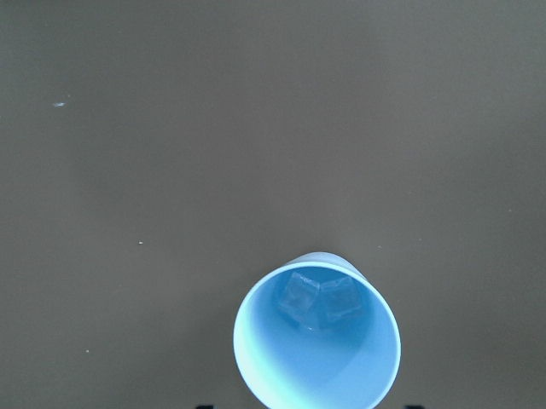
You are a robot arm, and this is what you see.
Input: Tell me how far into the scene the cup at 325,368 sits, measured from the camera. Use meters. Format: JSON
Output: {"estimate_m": 0.227}
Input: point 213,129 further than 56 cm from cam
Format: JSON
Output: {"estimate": false}
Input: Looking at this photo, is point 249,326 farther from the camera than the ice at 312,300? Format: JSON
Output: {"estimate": false}
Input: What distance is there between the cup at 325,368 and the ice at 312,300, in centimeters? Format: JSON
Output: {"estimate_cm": 4.7}
